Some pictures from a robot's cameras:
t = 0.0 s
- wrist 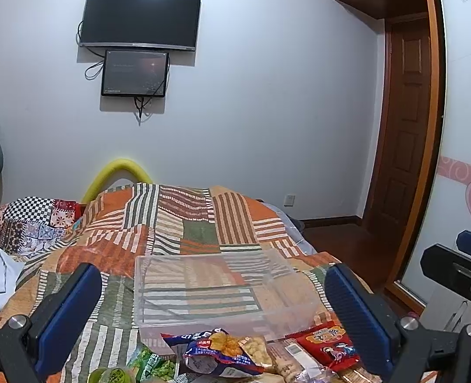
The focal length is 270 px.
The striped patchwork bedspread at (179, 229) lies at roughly 77 cm from the camera.
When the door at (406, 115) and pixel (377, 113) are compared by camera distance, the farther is pixel (377, 113).
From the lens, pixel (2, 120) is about 121 cm away.
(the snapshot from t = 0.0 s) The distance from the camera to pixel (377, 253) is 198 cm.
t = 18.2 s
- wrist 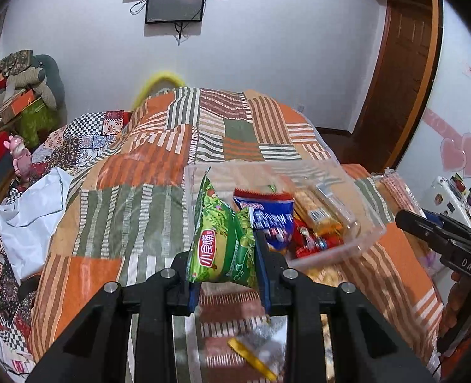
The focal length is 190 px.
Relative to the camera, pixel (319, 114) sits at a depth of 187 cm.
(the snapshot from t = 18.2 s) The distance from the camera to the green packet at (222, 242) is 8 cm.
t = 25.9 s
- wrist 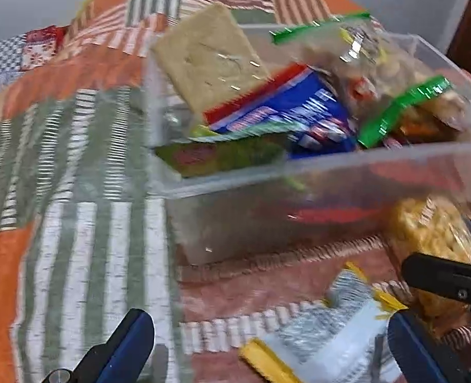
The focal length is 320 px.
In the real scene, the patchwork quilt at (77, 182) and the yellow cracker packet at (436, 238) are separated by 23 cm, point to point.
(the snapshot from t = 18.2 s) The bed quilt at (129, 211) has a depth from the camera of 26 cm.
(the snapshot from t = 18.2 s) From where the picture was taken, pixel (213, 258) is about 8 cm away.
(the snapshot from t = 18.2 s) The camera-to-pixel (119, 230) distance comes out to 25 cm.
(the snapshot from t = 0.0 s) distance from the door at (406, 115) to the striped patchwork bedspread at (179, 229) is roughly 208 cm
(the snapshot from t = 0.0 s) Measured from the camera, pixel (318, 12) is 174 cm away.
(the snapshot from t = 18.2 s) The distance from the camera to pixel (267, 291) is 7 cm.
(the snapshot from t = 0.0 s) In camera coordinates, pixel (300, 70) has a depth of 184 cm.
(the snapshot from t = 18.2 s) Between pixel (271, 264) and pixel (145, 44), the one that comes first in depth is pixel (271, 264).
